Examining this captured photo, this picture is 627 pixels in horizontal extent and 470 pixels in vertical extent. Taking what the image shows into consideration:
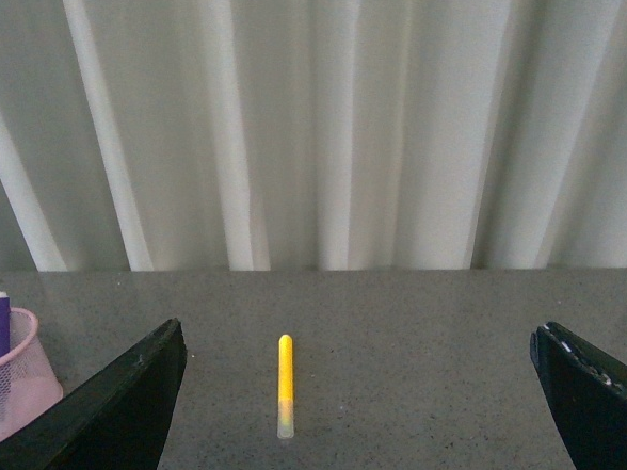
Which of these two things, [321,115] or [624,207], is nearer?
[321,115]

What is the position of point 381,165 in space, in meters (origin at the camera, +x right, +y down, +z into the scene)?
(0.094, -0.096, 0.592)

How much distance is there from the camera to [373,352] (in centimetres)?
48.5

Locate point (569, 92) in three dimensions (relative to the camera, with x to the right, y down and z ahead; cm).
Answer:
(31.1, -17.3, 50.8)

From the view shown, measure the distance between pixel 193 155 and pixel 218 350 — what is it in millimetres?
284

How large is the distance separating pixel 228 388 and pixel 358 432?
0.142 meters

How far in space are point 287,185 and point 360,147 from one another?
0.429 ft

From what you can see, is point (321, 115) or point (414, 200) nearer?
point (321, 115)

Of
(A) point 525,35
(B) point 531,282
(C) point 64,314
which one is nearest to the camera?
(A) point 525,35

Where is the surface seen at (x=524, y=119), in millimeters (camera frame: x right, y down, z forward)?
(279, -153, 558)

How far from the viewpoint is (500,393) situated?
429mm

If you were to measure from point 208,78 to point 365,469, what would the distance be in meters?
0.468

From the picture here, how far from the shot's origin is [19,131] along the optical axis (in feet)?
1.795

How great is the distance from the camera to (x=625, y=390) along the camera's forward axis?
7.2cm

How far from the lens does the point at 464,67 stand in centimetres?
50.0

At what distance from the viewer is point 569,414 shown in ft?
0.279

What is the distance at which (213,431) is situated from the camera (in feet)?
1.305

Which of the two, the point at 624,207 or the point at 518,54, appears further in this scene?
the point at 624,207

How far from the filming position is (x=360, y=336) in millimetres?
510

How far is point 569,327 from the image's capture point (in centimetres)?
51.8

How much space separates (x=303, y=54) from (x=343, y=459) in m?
0.460

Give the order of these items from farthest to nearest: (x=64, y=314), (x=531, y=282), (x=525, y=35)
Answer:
(x=531, y=282), (x=64, y=314), (x=525, y=35)

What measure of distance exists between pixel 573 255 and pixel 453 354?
339 millimetres
